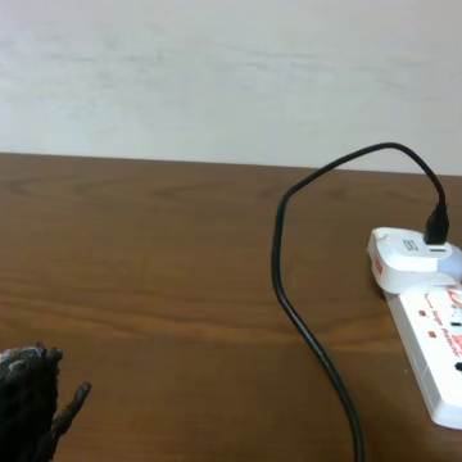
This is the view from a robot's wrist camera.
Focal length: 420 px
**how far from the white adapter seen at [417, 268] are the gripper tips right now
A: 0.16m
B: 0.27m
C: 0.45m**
B: 0.27m

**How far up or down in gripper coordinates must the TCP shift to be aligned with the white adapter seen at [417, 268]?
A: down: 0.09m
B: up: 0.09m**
A: down: 0.09m

